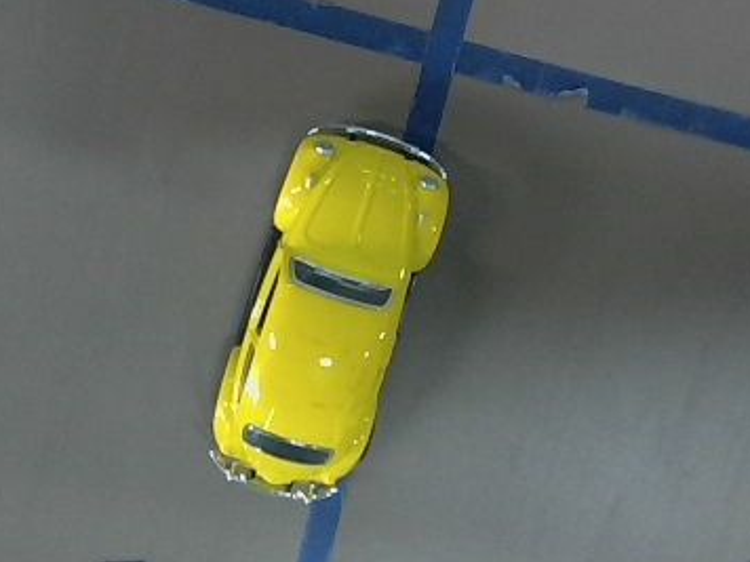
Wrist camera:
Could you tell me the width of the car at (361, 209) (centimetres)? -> About 4.0 centimetres.
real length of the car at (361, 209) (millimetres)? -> around 104 millimetres
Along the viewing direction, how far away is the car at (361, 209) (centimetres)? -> 25.0 centimetres.
